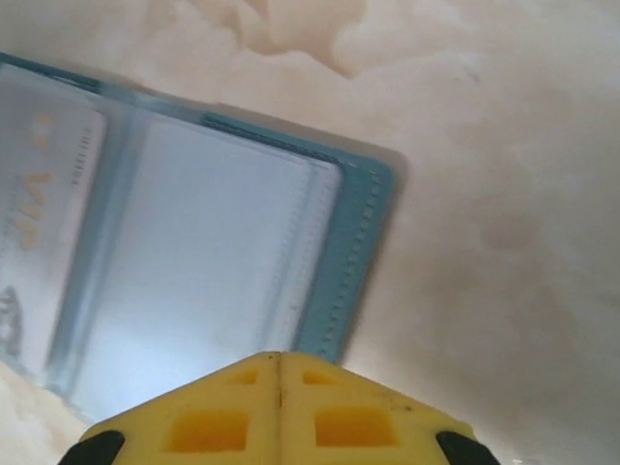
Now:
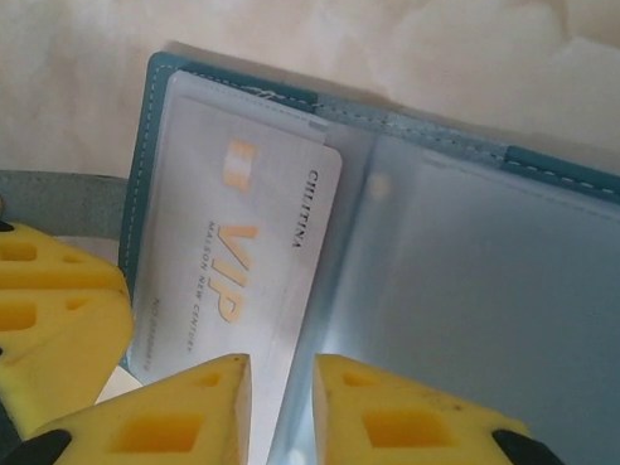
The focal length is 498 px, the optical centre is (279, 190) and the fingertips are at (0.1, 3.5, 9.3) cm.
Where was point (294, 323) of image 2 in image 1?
[70, 244]
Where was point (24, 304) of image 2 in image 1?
out of view
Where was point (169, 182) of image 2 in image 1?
out of view
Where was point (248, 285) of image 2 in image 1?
[41, 218]
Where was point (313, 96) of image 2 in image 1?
[96, 82]
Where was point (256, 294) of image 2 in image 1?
[46, 224]
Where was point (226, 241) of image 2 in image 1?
[28, 186]
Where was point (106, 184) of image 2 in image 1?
out of view
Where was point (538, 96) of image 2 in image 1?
[225, 82]
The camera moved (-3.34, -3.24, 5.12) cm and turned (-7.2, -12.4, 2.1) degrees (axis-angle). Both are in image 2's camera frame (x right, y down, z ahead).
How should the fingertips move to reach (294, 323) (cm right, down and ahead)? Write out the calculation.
In image 1: (70, 244)
Lens distortion: small
Corrected for the turn = (70, 244) rotated by (7.2, 12.4, -2.1) degrees = (190, 185)
Shift in y = 185 - 323 = -138 px
Pixels from centre = 185 - 190 = -5 px
Depth = (focal length * move down - pixels from centre * move ahead) / shift = (498 * (-3.24) - (-5) * 5.12) / (-138) = (-1613.52 - (-25.6)) / (-138) = -1587.92 / (-138) = 11.5 cm
Right of the camera = (x - centre x) * depth / focal length = (294 - 279) * 11.5 / 498 = 0.3 cm
Down from the camera = (y - centre y) * depth / focal length = (323 - 190) * 11.5 / 498 = 3.1 cm
From the fingertips = (right, down, depth) - fingertips = (0.3, 3.1, 11.5) - (0.1, 3.5, 9.3) = (0.2, -0.4, 2.2) cm
Is that point where the fingertips would close? no
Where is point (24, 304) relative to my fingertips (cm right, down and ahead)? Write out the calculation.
In image 1: out of view, so can't triangulate
Depth ~ 11.4 cm
Right of the camera = (x - centre x) * depth / focal length = (24 - 279) * 11.4 / 498 = -5.8 cm
Down from the camera = (y - centre y) * depth / focal length = (304 - 190) * 11.4 / 498 = 2.6 cm
From the fingertips = (right, down, depth) - fingertips = (-5.8, 2.6, 11.4) - (0.1, 3.5, 9.3) = (-5.9, -0.9, 2.1) cm
Is that point where the fingertips would close? no
